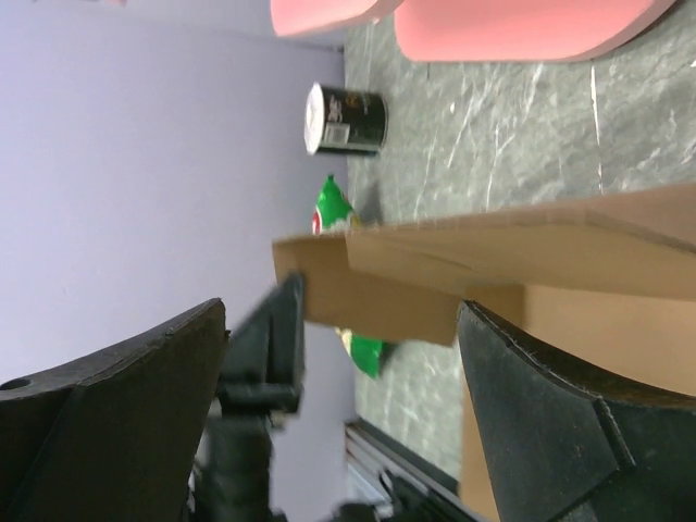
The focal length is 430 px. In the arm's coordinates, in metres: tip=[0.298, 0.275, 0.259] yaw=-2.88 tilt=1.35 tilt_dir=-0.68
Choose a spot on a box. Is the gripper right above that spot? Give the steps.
Box: pixel (620, 299)
Spot straight below the gripper: right of the image
Error right in the image ~ -0.079 m
Error up in the image ~ -0.007 m
Image right, in the arm's axes = (cos(yaw), sin(yaw)) = (cos(-2.88), sin(-2.88)) = (-0.966, -0.259)
Image up, in the arm's axes = (-sin(yaw), cos(yaw)) = (0.259, -0.966)
Move = error right * image right + error up * image up = -0.079 * (-0.966, -0.259) + (-0.007) * (0.259, -0.966) = (0.075, 0.027) m
Goal = tip + move = (0.298, 0.275) + (0.075, 0.027) = (0.373, 0.302) m
Distance to move = sqrt(0.075**2 + 0.027**2) = 0.080 m
Lined up (within 0.02 m)? 0.080 >= 0.02, so no
